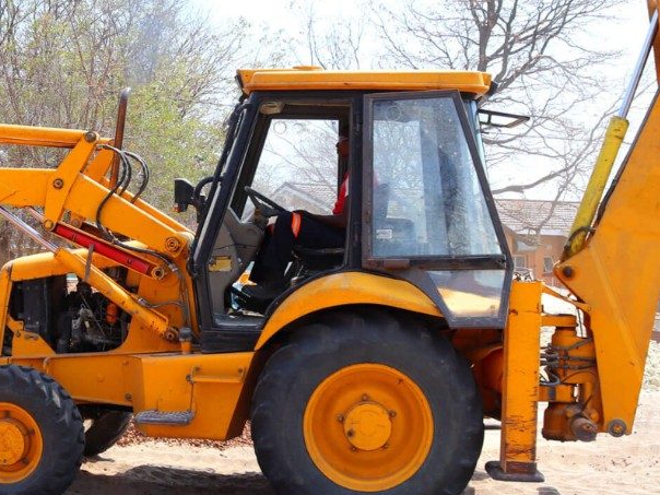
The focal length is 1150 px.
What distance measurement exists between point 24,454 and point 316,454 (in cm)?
179

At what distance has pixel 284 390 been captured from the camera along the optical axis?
659cm

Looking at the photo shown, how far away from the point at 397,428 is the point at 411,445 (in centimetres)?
12

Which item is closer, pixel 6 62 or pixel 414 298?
pixel 414 298

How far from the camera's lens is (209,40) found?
22025 mm

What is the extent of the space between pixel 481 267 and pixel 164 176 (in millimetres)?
11755

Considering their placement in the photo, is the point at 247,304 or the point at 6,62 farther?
the point at 6,62

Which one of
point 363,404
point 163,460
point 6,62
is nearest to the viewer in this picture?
point 363,404

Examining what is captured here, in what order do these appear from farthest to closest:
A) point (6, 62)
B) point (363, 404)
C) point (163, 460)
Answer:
point (6, 62), point (163, 460), point (363, 404)

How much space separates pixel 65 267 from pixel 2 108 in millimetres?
11123

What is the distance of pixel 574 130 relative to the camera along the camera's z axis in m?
23.2

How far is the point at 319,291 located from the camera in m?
6.63

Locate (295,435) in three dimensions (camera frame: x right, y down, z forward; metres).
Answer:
(-0.20, 1.07, 6.60)

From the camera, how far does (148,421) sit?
6808 millimetres

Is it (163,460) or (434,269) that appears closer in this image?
(434,269)

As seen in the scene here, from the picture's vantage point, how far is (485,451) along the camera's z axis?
33.4 feet

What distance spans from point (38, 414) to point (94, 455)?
1883 millimetres

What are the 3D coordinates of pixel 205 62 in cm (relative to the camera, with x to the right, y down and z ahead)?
(-233, -349, 2149)

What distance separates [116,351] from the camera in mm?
7365

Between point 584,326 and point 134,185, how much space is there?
11.3m

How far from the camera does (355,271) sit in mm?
6830

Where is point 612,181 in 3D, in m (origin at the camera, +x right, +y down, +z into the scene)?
(1.74, -0.41, 7.42)

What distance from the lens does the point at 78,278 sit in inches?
302
